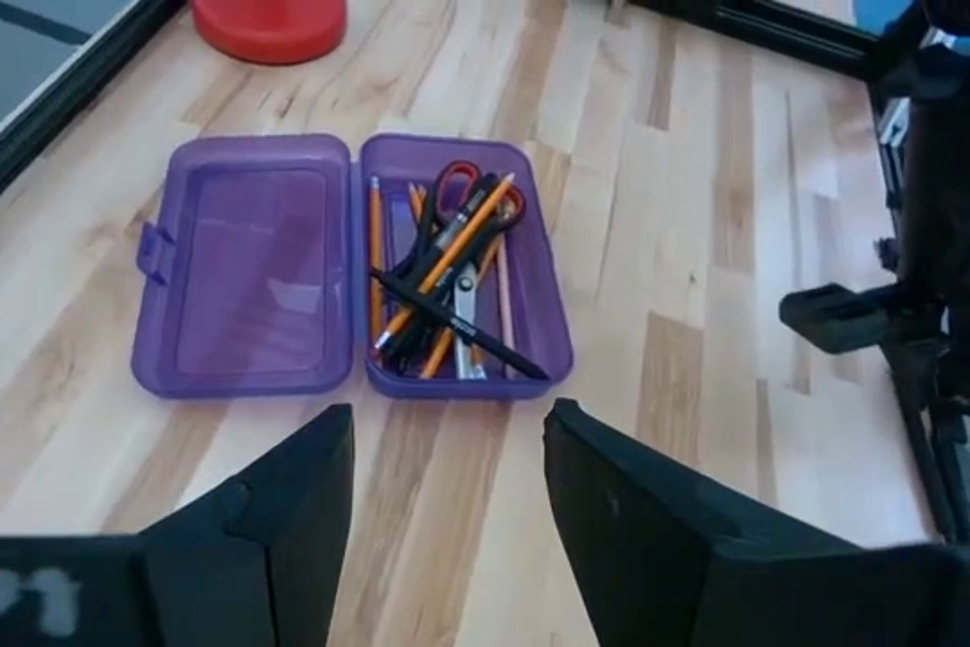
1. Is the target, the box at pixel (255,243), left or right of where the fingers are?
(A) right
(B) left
B
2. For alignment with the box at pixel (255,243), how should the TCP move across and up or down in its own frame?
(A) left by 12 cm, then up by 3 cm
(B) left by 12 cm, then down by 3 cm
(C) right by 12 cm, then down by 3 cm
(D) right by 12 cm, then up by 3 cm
B
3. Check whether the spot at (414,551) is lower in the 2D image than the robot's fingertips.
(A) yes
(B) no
A
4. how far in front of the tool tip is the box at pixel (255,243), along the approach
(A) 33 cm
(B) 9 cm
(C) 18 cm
A
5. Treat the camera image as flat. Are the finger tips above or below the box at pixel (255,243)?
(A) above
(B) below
B
